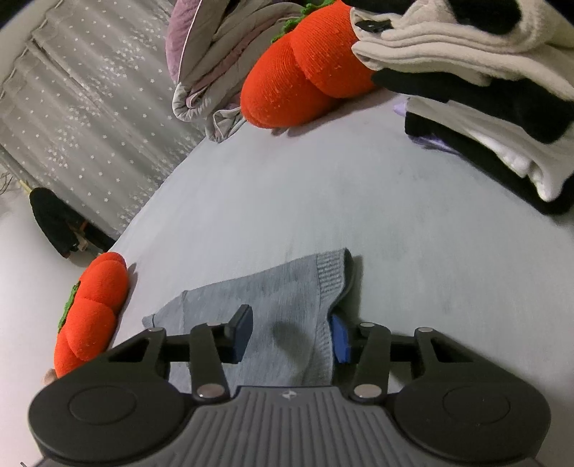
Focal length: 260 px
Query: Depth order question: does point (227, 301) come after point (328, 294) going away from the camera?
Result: yes
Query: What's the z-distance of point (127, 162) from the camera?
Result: 79.0 inches
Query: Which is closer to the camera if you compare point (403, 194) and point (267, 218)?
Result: point (403, 194)
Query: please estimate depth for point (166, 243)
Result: 19.9 inches
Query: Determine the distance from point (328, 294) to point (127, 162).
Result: 98.0 inches
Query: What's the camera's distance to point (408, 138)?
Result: 7.8 inches
